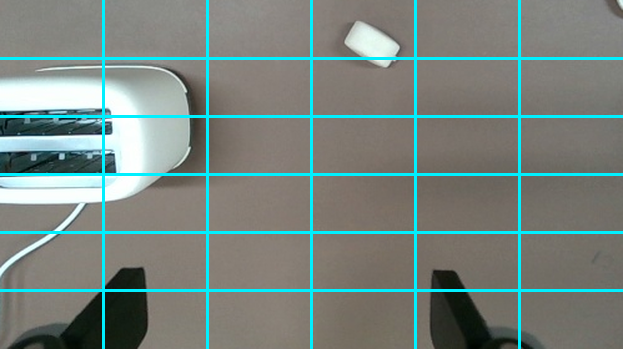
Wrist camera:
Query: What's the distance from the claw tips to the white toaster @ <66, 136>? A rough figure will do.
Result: 41 centimetres
